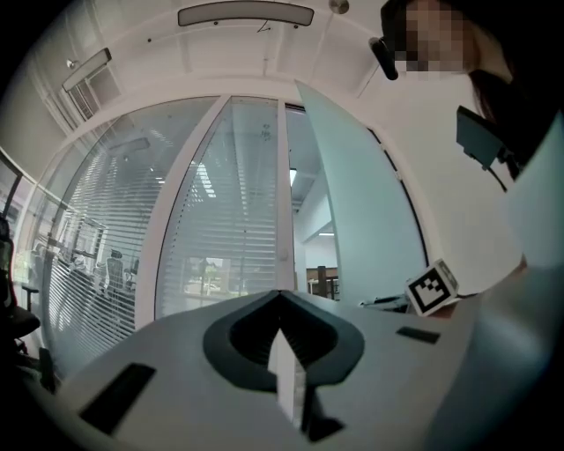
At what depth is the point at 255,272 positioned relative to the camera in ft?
1.304

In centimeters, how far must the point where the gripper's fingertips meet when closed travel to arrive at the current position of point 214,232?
38.8

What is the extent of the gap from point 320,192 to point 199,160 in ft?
10.048

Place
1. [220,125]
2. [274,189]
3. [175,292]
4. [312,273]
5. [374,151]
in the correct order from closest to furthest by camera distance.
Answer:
[175,292] < [274,189] < [220,125] < [374,151] < [312,273]

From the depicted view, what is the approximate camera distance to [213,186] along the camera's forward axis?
47.5 cm

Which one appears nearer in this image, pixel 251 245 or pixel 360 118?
pixel 251 245

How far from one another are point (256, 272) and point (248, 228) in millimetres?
148

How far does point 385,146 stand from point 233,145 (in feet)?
4.118

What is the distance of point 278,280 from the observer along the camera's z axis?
393mm

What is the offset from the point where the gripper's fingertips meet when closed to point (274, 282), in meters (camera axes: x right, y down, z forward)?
(-0.031, 0.126, 0.284)

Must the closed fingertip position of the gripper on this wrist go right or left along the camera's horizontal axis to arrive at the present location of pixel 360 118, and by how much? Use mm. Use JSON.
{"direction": "right", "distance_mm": 816}

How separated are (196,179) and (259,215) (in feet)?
1.017

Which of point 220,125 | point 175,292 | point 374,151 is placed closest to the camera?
point 175,292

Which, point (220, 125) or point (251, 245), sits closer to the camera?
point (251, 245)

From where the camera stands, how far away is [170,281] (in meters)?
0.331

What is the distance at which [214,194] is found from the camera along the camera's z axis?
18.32 inches

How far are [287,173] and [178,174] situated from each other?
46.4 cm

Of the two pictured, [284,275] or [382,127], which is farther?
[382,127]

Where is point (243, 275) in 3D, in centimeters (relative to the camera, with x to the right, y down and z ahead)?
(-11.8, 15.6, 38.9)

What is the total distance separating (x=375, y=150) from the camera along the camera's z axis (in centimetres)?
90.9

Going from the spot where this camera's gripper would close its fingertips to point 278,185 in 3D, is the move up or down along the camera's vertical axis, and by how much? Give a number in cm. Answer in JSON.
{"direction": "up", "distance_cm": 21.2}

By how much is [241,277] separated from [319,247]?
4.134 meters

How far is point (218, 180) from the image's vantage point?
1.602 feet

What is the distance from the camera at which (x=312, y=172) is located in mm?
3274

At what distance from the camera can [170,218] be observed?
395mm

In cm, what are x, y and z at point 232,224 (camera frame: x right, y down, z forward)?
(-17.0, -0.3, 43.9)

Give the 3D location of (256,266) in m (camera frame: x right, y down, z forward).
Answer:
(-0.081, 0.131, 0.404)
